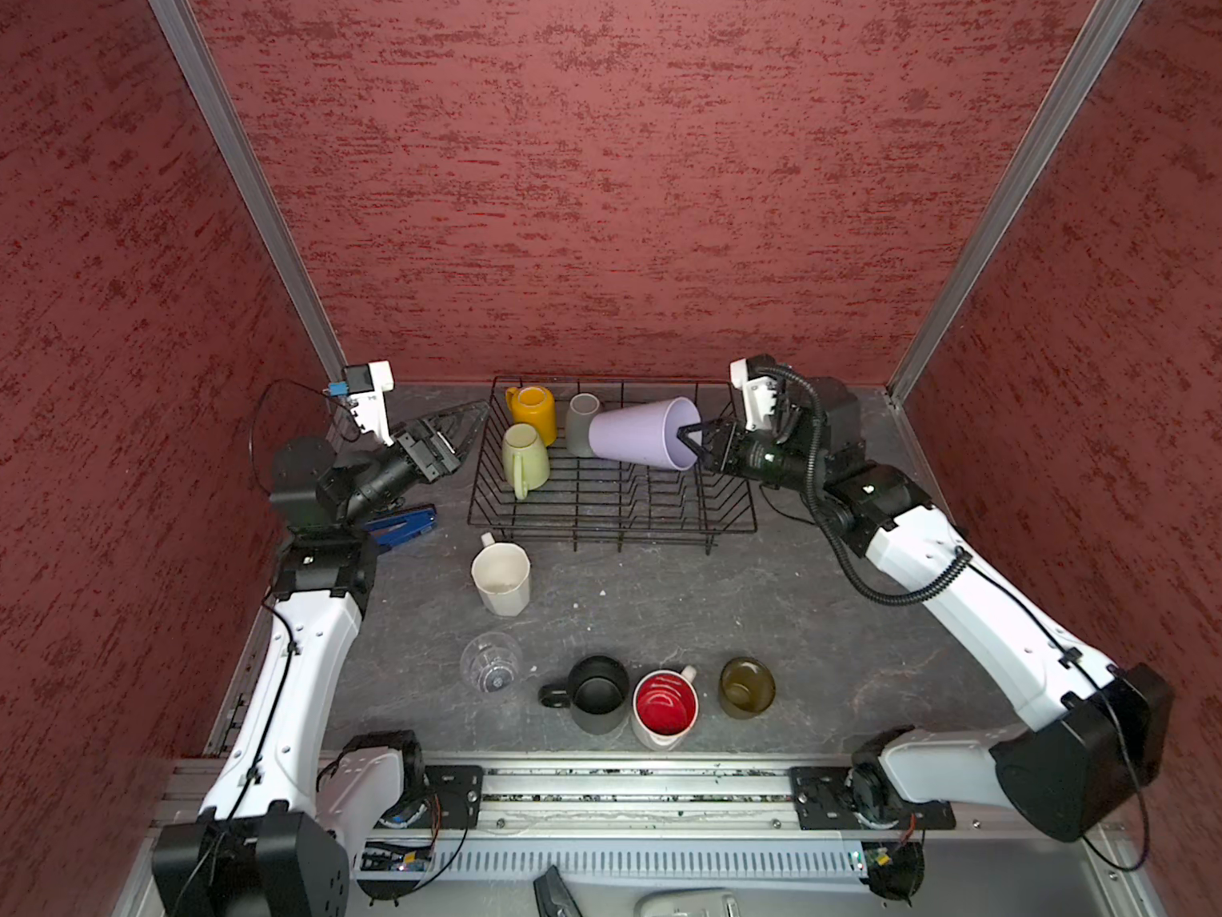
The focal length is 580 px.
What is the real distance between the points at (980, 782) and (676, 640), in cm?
43.2
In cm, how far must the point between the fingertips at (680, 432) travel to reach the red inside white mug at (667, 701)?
38.6
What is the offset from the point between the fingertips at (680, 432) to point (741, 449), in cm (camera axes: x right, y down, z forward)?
5.7, 2.1, -8.8
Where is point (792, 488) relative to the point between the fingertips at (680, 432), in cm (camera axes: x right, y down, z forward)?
10.4, 6.3, -11.9
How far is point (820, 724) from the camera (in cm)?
82.2
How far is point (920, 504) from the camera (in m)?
0.530
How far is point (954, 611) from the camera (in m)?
0.494
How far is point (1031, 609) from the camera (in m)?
0.458
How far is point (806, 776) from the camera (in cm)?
77.0
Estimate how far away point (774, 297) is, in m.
1.095
